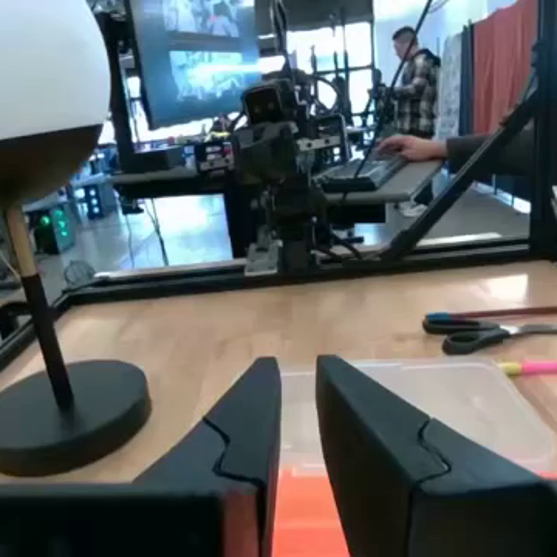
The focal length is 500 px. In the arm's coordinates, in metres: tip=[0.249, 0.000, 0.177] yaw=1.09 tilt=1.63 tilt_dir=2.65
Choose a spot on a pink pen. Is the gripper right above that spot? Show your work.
Pink pen: at (515, 369)
Where the gripper would land: below the image
Gap right in the image ≈ 0.217 m
Gap up in the image ≈ 0.321 m
Image right, in the arm's axes = (cos(yaw), sin(yaw)) = (cos(1.09), sin(1.09)) = (0.462, 0.887)
Image up, in the arm's axes = (-sin(yaw), cos(yaw)) = (-0.887, 0.462)
Move = gap right · image right + gap up · image up = 0.217 · (0.462, 0.887) + 0.321 · (-0.887, 0.462) = (-0.184, 0.341) m
Target = tip + move = (0.249, 0.000) + (-0.184, 0.341) = (0.065, 0.341) m
Distance to move = √((-0.184)² + 0.341²) = 0.387 m
Lined up (within 0.02 m)? 0.387 ≥ 0.02, so no
